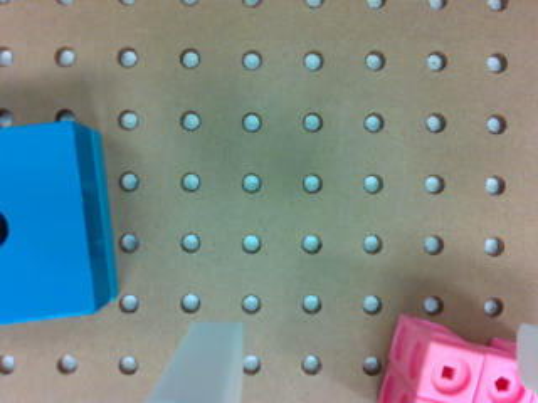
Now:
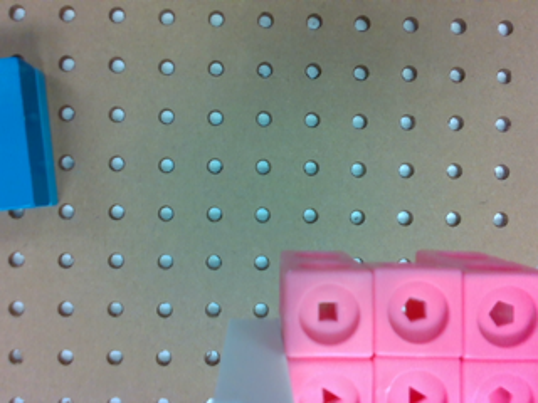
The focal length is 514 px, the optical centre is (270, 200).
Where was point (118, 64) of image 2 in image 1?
[190, 120]
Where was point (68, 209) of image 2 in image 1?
[130, 300]
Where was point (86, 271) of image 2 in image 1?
[153, 377]
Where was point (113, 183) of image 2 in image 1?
[186, 268]
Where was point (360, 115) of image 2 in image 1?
[494, 176]
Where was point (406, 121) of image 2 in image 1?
out of view
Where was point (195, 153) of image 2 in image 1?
[287, 228]
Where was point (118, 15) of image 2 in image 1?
[191, 59]
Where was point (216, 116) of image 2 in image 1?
[311, 181]
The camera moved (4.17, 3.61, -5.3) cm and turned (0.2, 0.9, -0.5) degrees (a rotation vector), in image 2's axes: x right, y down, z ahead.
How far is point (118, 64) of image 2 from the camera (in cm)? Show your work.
Same point in image 1: (190, 120)
Lens distortion: small
Without the rotation = (190, 120) rotated by (-0.2, -0.9, 0.5) degrees = (182, 121)
Shift in x = 182 - 118 = 64 px
Pixels from centre = 182 - 270 = -88 px
Depth = (focal length * move right - pixels from centre * move ahead) / shift = (514 * 4.17 - (-88) * (-5.3)) / 64 = (2143.38 - 466.4) / 64 = 1676.98 / 64 = 26.2 cm
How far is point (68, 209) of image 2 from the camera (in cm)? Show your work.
Same point in image 1: (130, 300)
Lens distortion: small
Without the rotation = (130, 300) rotated by (-0.2, -0.9, 0.5) degrees = (120, 301)
Shift in y = 301 - 209 = 92 px
Pixels from centre = 301 - 200 = 101 px
Depth = (focal length * move down - pixels from centre * move ahead) / shift = (514 * 3.61 - 101 * (-5.3)) / 92 = (1855.54 - (-535.3)) / 92 = 2390.84 / 92 = 26.0 cm
